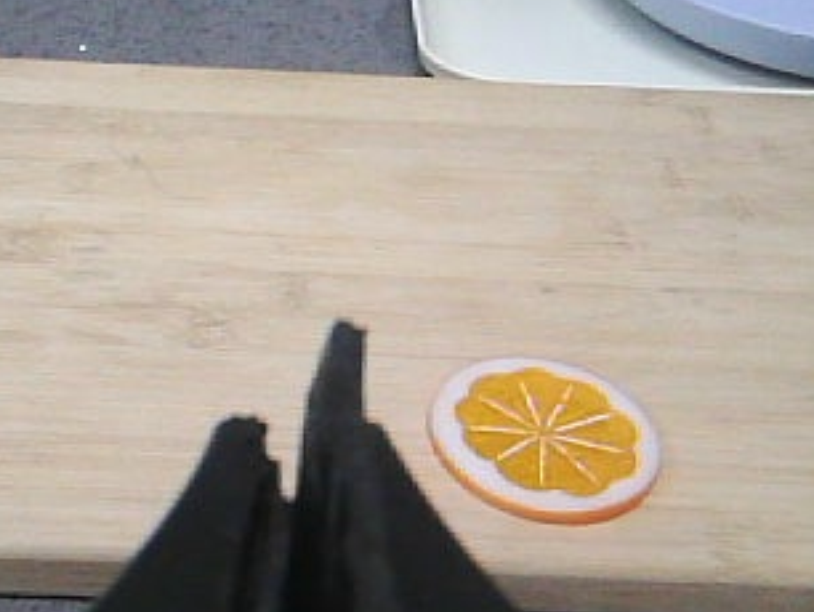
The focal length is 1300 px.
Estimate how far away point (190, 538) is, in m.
0.096
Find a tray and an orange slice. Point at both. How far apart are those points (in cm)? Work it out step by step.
Tray: at (538, 22), depth ≈ 57.6 cm
Orange slice: at (533, 435), depth ≈ 33.2 cm
Gap in the image plane ≈ 14.8 cm
Depth gap = 57.6 − 33.2 = 24.4 cm
Straight-line distance = √(gap in the image plane² + depth gap²) = √(14.8² + 24.4²) = 28.5 cm
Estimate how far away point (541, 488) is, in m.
0.316
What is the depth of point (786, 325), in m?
0.382
